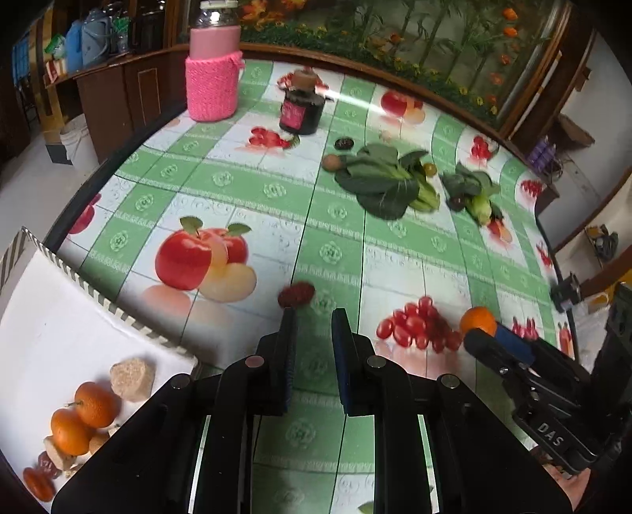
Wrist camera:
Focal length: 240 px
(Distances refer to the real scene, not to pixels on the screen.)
Between the spot at <280, 211> and the spot at <309, 358>, the distance is 0.137 meters.
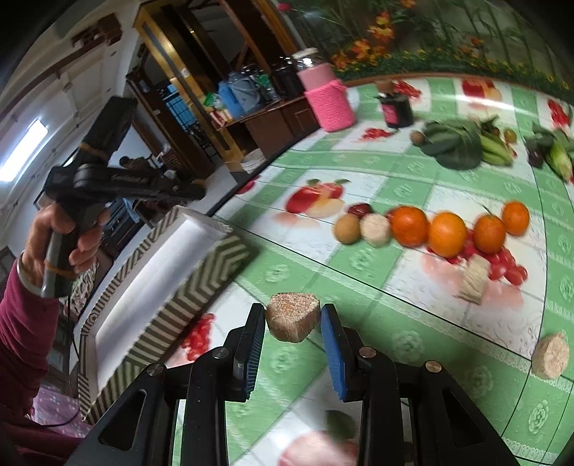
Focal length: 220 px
Between the spot at <439, 126> and the spot at <172, 95>, the distance is 5.468 meters.
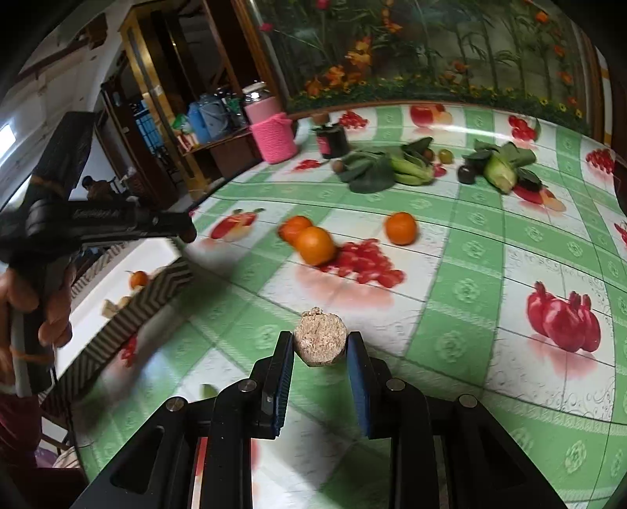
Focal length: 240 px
Between the spot at <243, 397> and the spot at <165, 149>, the distance is 4.724 meters.
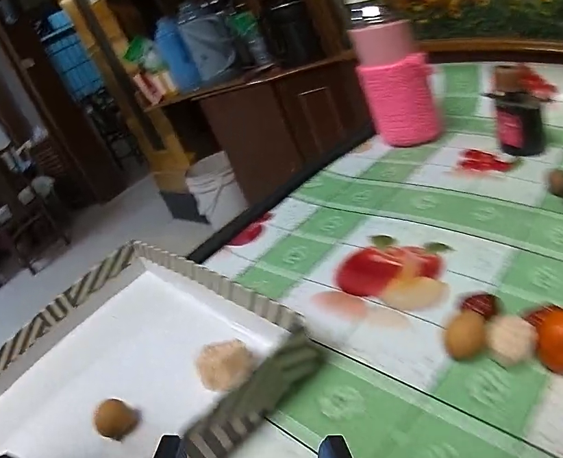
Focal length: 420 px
Between the spot at <17, 120> and the spot at <413, 107>, the distance is 4.839 meters.
